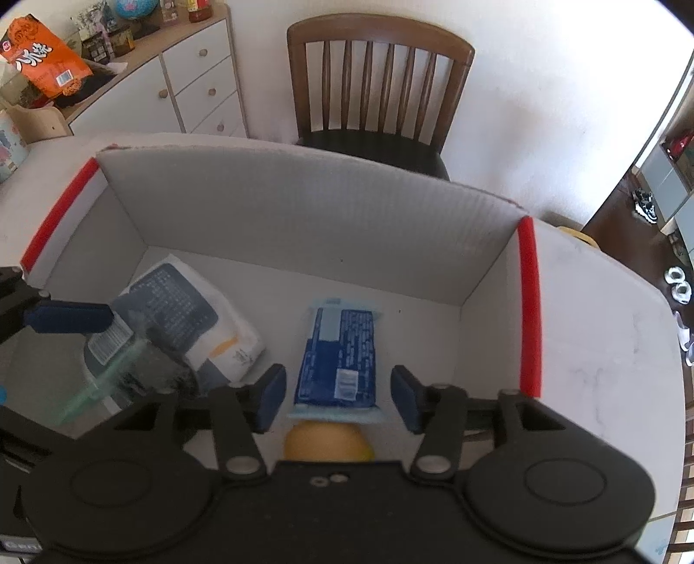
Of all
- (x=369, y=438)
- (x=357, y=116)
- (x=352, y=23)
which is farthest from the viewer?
(x=357, y=116)

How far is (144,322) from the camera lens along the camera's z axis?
0.17m

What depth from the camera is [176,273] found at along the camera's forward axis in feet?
0.61

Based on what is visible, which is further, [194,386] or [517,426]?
[194,386]

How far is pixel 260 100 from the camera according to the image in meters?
0.92

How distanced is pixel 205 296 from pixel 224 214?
2.19 inches

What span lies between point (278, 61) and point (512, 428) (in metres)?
1.05

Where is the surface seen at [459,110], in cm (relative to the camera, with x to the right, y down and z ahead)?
(34.5, -53.2, 76.6)

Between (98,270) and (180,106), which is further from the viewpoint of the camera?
(180,106)

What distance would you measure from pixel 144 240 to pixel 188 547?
0.899ft

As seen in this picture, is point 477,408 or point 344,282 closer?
point 477,408

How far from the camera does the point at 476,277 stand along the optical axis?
19.3cm

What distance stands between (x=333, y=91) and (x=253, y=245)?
29.49 inches

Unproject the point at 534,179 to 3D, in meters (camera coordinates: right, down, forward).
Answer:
(0.637, -0.382, 0.864)

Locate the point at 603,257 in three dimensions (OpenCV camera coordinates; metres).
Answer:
(0.292, -0.043, 0.267)

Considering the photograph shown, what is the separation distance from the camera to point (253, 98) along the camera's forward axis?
0.92m

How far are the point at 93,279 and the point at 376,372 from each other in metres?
0.22

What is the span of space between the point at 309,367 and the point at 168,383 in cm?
8.6

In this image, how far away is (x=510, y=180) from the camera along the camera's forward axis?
2.974 feet

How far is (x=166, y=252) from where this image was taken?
25.0 cm

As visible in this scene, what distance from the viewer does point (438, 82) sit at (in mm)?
678

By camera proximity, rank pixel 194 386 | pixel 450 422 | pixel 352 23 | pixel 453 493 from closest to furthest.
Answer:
1. pixel 453 493
2. pixel 450 422
3. pixel 194 386
4. pixel 352 23

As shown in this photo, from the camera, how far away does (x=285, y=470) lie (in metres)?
0.06
